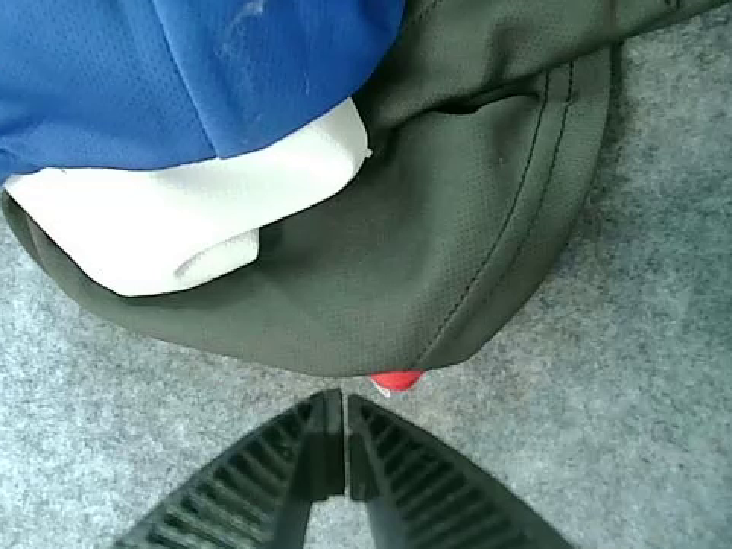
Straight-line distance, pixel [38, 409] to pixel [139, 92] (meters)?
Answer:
My estimate is 0.172 m.
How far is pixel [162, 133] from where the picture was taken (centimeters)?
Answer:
Depth: 14.8 cm.
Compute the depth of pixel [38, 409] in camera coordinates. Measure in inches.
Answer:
That's 10.5 in.
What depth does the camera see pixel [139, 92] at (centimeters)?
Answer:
About 14.2 cm from the camera.
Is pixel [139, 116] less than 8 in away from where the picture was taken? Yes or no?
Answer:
Yes
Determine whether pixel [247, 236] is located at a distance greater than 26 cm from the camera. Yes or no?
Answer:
No
